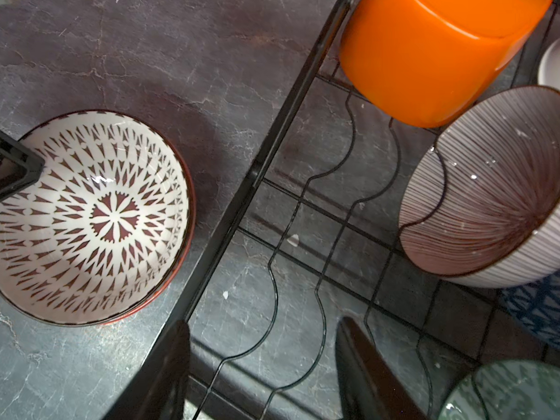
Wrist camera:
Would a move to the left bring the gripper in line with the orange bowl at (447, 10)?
Nope.

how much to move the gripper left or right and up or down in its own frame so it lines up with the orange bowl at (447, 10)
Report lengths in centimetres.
To center the orange bowl at (447, 10) on the tool axis, the gripper moves 9.9 cm right and 8.4 cm up.

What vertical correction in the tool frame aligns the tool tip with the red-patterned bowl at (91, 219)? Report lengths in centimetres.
In gripper coordinates, the vertical correction needed to align with the red-patterned bowl at (91, 219) is 3.8 cm down.

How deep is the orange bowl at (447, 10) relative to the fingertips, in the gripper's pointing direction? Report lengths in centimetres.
Something like 12.0 cm.

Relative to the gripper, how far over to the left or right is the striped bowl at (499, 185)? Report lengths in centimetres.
It's 15.8 cm right.

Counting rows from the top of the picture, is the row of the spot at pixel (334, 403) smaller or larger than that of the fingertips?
The row number is larger for the spot at pixel (334, 403).

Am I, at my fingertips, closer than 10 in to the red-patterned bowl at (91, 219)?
Yep.

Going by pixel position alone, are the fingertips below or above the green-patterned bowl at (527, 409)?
The fingertips appear above the green-patterned bowl at (527, 409) in the camera image.

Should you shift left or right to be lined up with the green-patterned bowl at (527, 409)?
Going by the photo, right.

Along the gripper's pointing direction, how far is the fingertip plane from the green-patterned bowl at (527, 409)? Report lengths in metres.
That'd be 0.041 m.

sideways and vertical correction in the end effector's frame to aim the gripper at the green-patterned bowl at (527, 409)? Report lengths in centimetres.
Move the gripper 15.9 cm right and 11.4 cm down.

